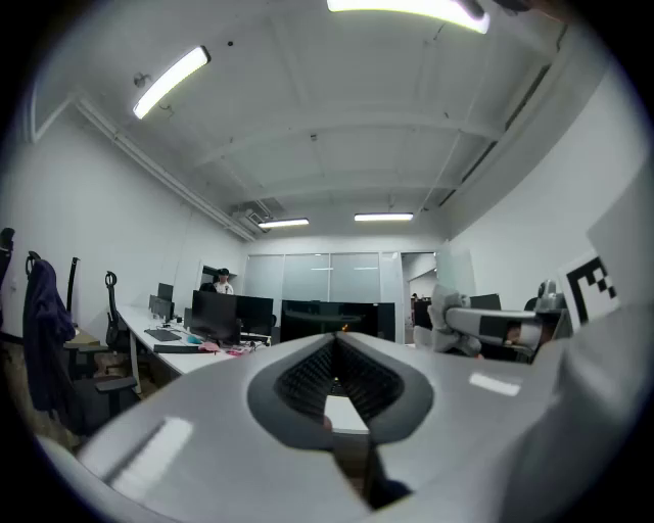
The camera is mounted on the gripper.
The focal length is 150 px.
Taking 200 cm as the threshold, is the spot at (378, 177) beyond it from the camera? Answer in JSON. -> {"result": true}
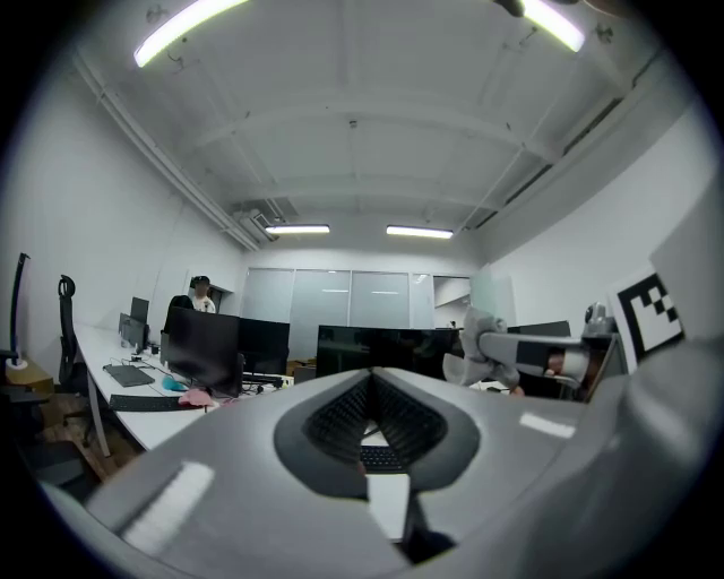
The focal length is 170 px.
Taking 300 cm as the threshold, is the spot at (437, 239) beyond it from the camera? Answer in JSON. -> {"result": true}
